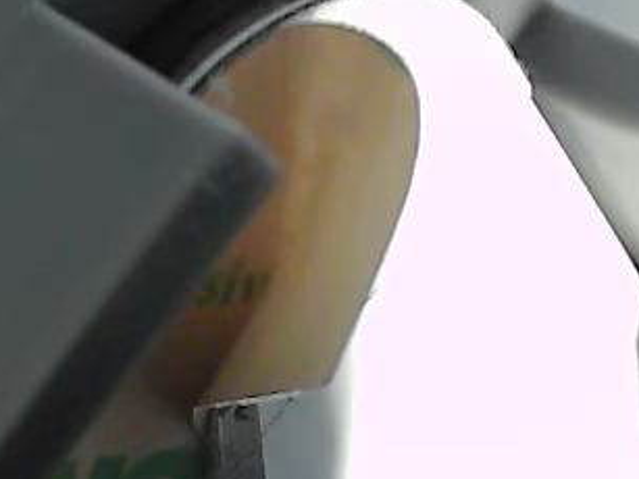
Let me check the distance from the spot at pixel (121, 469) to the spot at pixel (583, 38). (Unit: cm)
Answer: around 5.6 centimeters
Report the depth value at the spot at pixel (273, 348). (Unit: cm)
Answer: around 11.4 centimeters
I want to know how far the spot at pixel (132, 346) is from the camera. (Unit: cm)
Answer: around 8.0 centimeters
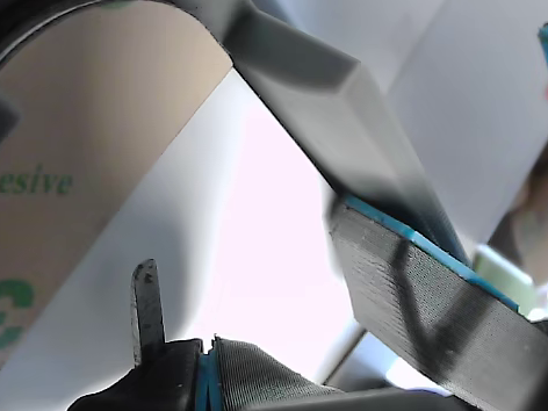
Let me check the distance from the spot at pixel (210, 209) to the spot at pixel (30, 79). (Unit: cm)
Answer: around 4.6 centimeters
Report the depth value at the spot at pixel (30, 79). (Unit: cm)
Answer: around 8.7 centimeters
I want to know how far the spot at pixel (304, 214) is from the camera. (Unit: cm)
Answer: around 14.6 centimeters
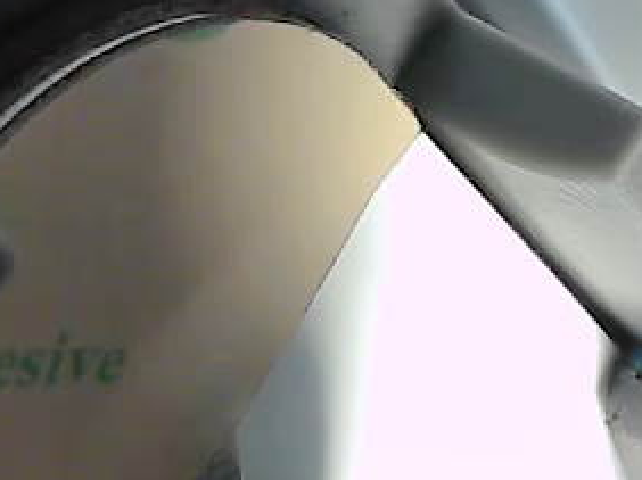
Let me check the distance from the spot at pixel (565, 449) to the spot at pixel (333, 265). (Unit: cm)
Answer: around 4.7 centimeters
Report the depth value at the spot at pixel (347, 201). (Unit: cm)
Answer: around 11.7 centimeters
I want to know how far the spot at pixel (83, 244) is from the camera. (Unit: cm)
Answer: around 10.0 centimeters
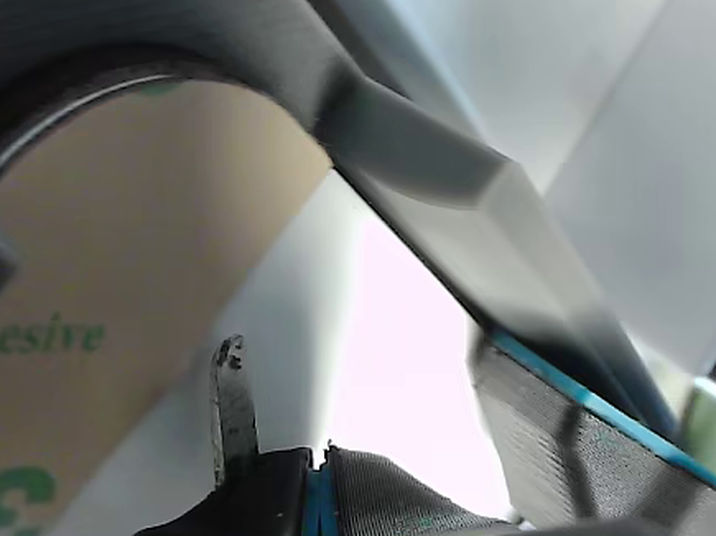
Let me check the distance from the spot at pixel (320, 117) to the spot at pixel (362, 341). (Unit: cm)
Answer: around 2.9 centimeters
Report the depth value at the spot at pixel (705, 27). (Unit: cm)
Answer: around 33.4 centimeters
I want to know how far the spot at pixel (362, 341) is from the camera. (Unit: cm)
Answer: around 13.2 centimeters
